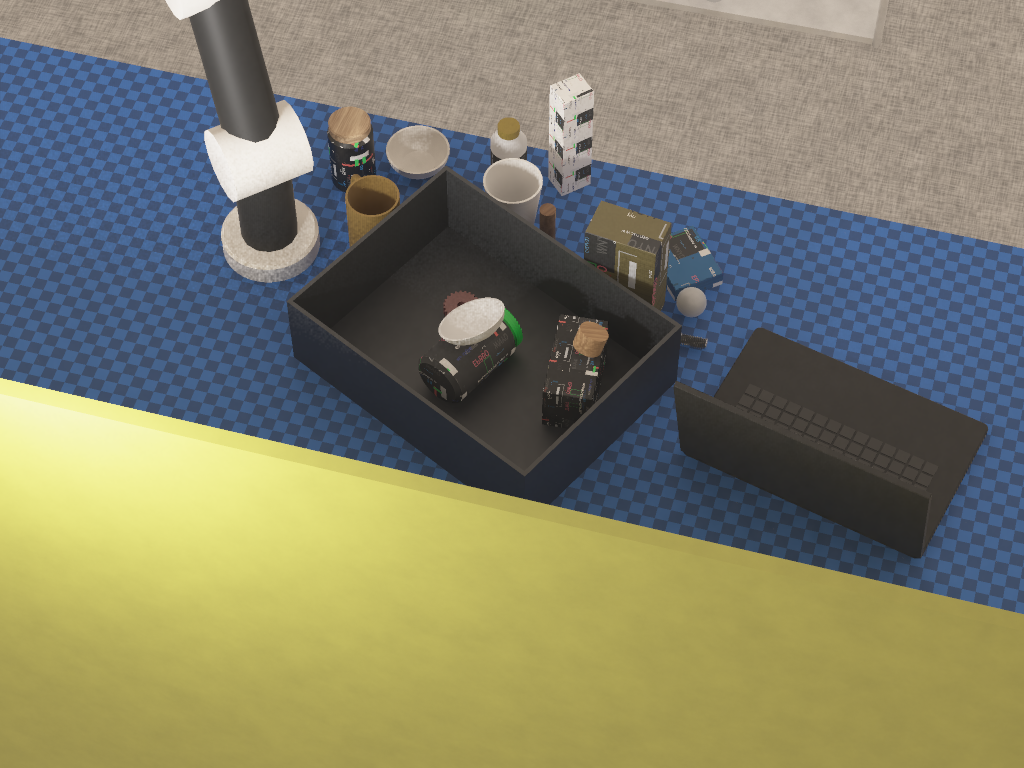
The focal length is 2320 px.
Seen from the camera, the spot at 456,395 lies at a depth of 294 cm.
From where the picture was taken, the box at pixel 570,134 is about 309 cm away.
distance from the bowl at pixel 472,321 to the ball at pixel 691,302 is roughly 30 cm
From where the picture was taken, the ball at pixel 691,302 is about 304 cm away.
Of the spot at 654,634 and the spot at 690,287, nearest the camera position is the spot at 654,634.
